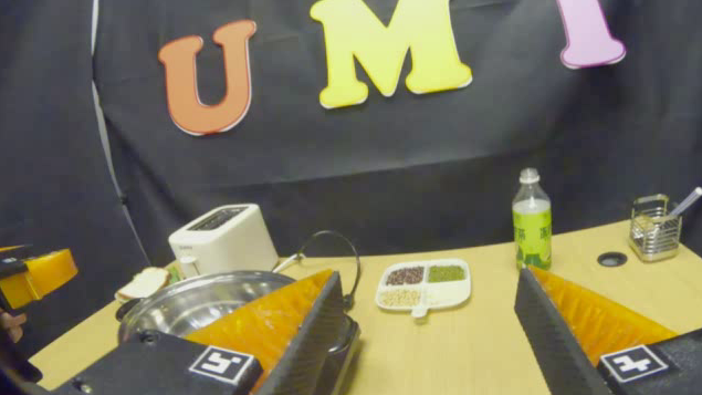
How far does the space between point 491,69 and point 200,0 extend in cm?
76.6

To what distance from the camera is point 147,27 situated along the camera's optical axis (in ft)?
2.400

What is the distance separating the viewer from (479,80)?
2.342ft

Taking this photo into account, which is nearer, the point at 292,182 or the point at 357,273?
the point at 357,273

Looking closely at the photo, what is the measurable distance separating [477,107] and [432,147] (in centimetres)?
14.6

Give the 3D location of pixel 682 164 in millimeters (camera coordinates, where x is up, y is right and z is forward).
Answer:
(53, 830, 609)

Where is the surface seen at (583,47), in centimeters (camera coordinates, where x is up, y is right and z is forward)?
(37.5, 51.7, 60.8)

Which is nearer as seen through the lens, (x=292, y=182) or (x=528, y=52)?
(x=528, y=52)

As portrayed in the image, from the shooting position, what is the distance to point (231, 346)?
9.9 cm

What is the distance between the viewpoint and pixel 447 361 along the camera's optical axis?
0.414 metres

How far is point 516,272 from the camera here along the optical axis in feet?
1.883

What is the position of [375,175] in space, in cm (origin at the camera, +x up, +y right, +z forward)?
(5.8, 5.7, 83.4)

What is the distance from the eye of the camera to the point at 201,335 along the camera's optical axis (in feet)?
0.341

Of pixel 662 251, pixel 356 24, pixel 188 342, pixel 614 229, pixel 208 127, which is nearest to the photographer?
pixel 188 342

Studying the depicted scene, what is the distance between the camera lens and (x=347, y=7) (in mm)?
734

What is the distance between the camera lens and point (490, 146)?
2.476 ft

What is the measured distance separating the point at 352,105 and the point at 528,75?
1.380 feet

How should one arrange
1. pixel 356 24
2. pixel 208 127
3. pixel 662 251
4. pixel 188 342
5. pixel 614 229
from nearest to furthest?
pixel 188 342
pixel 662 251
pixel 614 229
pixel 356 24
pixel 208 127

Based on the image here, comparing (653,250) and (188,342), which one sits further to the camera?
(653,250)

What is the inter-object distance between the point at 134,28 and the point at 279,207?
683mm

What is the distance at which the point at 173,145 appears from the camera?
0.846 metres

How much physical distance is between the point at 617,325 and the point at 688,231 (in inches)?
39.36

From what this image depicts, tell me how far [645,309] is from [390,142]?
649 millimetres
